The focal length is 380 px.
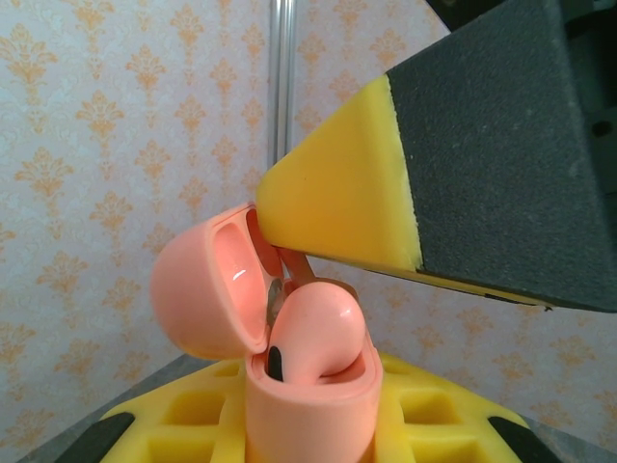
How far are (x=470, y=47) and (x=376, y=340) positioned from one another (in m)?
0.75

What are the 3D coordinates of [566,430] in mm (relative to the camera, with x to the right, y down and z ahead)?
(425, 321, 609)

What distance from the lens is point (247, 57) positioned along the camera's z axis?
2.116ft

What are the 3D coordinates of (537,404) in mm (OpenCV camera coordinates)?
(387, 285, 622)

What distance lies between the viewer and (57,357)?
48.1cm

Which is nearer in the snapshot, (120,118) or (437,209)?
(437,209)

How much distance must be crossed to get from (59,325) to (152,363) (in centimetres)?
18.3

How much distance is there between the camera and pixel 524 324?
1.976ft

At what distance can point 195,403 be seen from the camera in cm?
6.8

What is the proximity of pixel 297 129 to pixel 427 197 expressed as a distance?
0.70 m

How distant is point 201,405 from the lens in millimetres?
68

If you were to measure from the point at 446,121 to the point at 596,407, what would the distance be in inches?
28.54

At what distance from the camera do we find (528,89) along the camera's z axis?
0.06m

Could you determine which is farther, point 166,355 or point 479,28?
point 166,355

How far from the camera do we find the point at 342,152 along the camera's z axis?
0.231ft

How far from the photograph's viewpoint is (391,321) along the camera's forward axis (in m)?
0.73

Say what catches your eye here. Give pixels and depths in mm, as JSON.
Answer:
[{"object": "coral-pink charging case", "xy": [308, 405], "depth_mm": 49}]

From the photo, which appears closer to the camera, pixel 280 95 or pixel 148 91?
pixel 148 91
